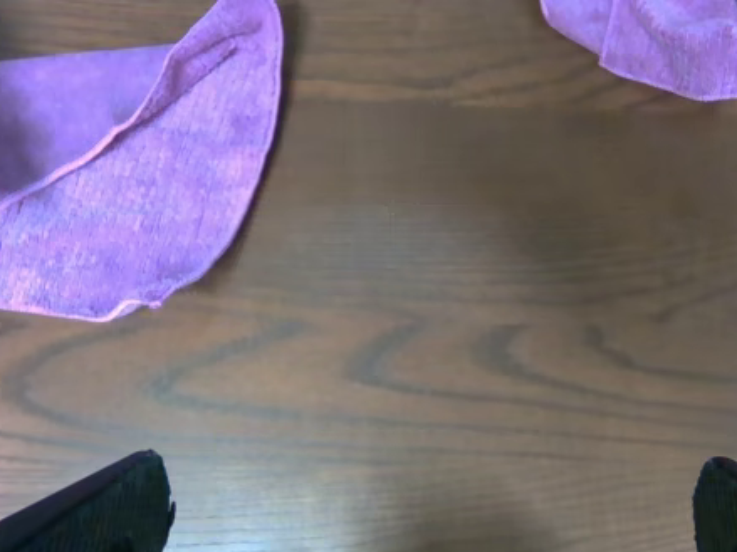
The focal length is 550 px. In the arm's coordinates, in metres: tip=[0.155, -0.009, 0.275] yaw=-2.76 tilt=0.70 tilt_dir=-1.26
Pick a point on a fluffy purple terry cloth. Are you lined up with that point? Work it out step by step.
Fluffy purple terry cloth: pixel (98, 148)
Spot straight below the gripper: (403, 463)
Gap right in the picture ≈ -0.231 m
Gap up in the picture ≈ 0.221 m
Picture right, in the arm's axes = (cos(yaw), sin(yaw)) = (cos(-2.76), sin(-2.76)) = (-0.928, -0.372)
Picture up, in the arm's axes = (-sin(yaw), cos(yaw)) = (0.372, -0.928)
Move = gap right × picture right + gap up × picture up = -0.231 × (-0.928, -0.372) + 0.221 × (0.372, -0.928) = (0.297, -0.119) m
Target = tip + move = (0.155, -0.009) + (0.297, -0.119) = (0.452, -0.128) m
Distance to move = √(0.297² + (-0.119)²) = 0.320 m
Lined up (within 0.02 m)? 0.320 ≥ 0.02, so no
